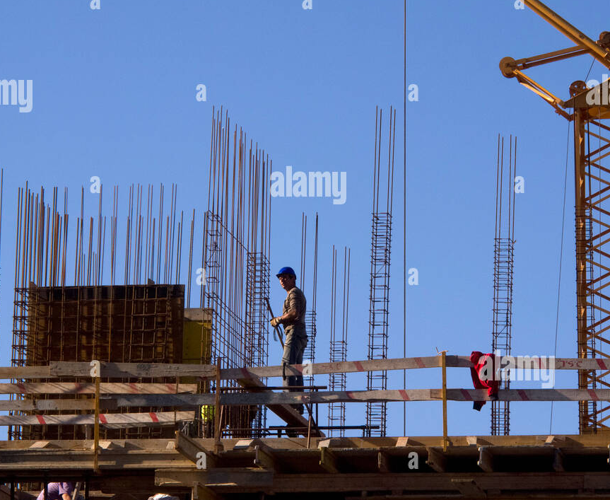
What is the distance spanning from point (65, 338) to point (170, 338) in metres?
1.86

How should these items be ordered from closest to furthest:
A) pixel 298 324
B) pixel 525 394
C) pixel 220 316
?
pixel 525 394, pixel 298 324, pixel 220 316

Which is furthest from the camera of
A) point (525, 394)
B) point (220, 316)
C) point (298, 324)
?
point (220, 316)

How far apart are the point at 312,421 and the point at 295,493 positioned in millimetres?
843

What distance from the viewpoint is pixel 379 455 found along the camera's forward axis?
14.8 m

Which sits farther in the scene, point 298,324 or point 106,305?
point 106,305

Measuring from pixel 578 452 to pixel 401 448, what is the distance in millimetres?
1796

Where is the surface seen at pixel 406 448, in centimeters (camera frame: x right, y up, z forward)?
(104, -204, 1478)

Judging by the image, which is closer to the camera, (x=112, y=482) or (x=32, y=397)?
(x=112, y=482)

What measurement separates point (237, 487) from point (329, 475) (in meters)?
0.99

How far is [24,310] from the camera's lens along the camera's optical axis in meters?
24.6

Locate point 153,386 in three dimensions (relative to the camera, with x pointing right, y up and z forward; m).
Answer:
(-1.68, -1.50, 15.86)

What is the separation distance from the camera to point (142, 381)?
931 inches

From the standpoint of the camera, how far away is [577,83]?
40.5 metres

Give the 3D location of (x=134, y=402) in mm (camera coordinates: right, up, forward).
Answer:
(-1821, -1631, 15372)

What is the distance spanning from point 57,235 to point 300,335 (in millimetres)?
7421

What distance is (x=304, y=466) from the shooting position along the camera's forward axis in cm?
1519

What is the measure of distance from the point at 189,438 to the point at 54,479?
186 centimetres

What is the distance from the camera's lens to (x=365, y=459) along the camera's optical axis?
1507cm

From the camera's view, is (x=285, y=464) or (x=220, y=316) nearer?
(x=285, y=464)

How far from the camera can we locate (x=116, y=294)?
81.0ft

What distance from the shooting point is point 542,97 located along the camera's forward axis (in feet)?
136

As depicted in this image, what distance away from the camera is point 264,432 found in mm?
20172
